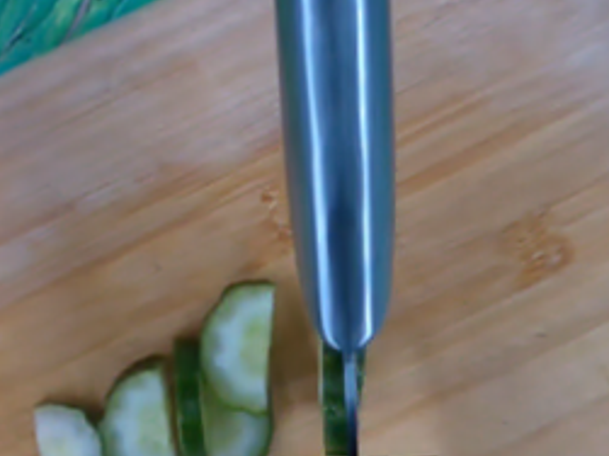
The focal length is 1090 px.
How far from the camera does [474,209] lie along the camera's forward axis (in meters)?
0.309

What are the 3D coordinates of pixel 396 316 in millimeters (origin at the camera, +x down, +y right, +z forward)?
(25, 27, 315)

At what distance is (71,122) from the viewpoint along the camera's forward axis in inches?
11.96

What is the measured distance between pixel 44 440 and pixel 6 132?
88mm

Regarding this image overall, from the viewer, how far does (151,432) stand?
313mm

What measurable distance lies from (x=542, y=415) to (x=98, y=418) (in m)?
0.129

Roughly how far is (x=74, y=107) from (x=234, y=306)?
70 mm

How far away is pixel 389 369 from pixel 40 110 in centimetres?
12.2

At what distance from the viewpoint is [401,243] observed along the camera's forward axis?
311 millimetres

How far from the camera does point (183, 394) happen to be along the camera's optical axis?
309 mm

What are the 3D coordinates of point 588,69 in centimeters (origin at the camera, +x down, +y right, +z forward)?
(-4.4, 7.9, 30.1)

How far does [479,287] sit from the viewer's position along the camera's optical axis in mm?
313

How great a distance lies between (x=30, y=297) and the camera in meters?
0.313

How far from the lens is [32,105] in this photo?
303 millimetres

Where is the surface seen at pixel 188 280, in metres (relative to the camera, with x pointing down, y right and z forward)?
(0.015, -0.033, 0.313)

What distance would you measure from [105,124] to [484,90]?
0.105 metres

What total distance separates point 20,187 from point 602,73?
0.540ft

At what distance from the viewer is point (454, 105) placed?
303mm
